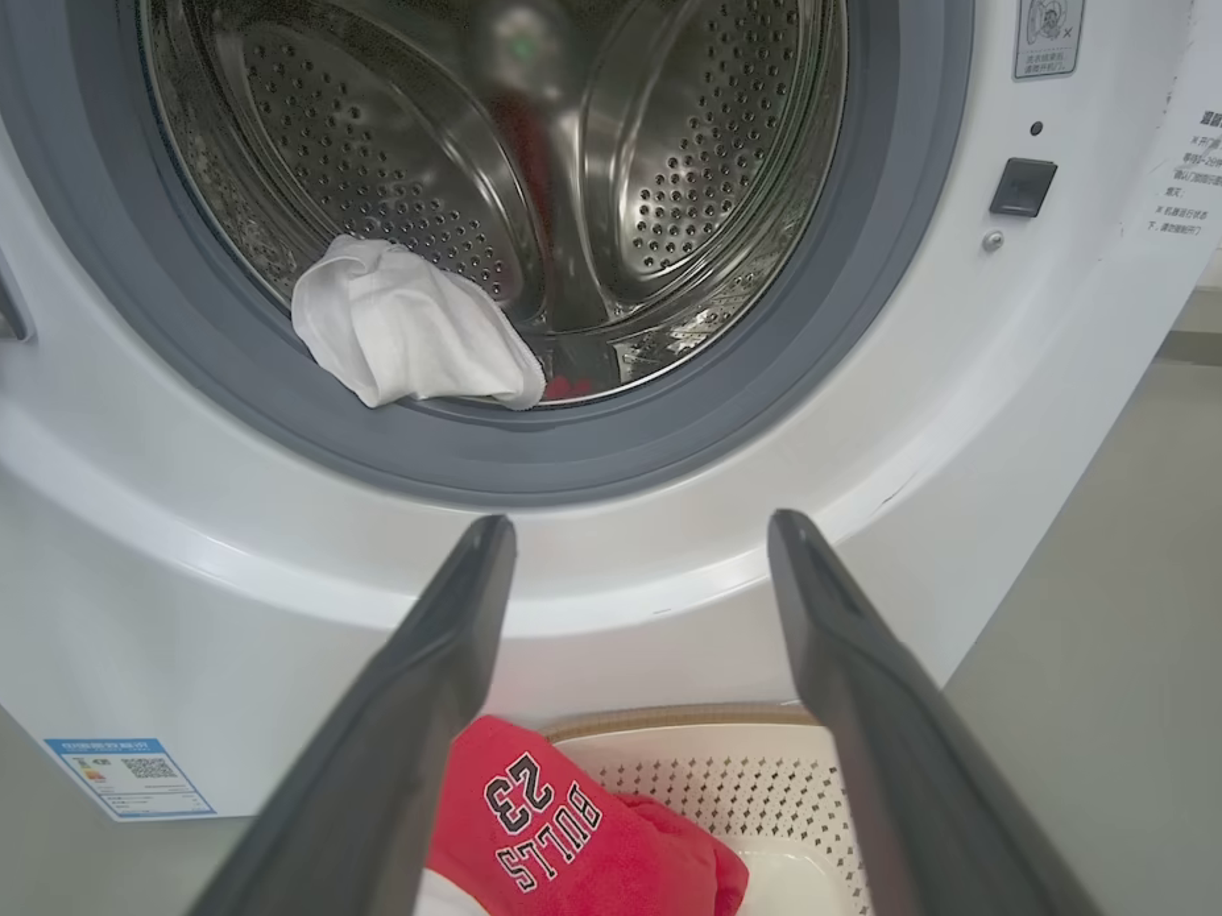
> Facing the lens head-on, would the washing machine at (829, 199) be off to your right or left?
left
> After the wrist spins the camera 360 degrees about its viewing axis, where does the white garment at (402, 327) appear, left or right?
left
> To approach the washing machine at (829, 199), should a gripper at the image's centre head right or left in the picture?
right
